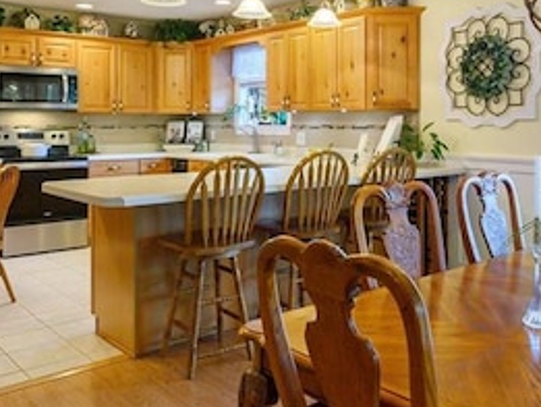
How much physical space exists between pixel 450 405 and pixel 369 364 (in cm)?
24

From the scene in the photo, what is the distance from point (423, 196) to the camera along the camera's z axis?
2237mm

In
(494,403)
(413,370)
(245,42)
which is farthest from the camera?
(245,42)

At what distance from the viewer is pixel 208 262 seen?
3540mm

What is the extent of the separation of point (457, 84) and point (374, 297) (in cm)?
297

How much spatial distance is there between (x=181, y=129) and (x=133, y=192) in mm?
4196

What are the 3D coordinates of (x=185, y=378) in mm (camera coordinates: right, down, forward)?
(-380, 810, 3199)

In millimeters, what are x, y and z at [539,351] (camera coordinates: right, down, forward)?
(624, 338, 1420)

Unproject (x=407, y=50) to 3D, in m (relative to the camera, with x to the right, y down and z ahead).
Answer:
(1.07, -1.19, 4.64)

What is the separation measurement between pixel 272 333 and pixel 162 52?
6232 mm

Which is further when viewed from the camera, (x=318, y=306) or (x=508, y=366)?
(x=508, y=366)

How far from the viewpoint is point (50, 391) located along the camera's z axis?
315 centimetres

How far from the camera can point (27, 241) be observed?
5.90m

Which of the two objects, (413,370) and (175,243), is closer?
(413,370)

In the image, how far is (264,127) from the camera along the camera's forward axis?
6.57 metres

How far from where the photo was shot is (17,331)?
3.95 metres

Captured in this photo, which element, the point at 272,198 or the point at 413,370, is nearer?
the point at 413,370

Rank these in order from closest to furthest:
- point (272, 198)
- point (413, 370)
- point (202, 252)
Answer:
1. point (413, 370)
2. point (202, 252)
3. point (272, 198)

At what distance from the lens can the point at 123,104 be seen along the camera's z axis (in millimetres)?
6908

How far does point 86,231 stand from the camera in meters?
6.24

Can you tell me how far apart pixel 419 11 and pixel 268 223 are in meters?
2.10

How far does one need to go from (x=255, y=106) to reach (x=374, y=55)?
2.32 m

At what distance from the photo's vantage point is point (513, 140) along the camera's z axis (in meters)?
4.05
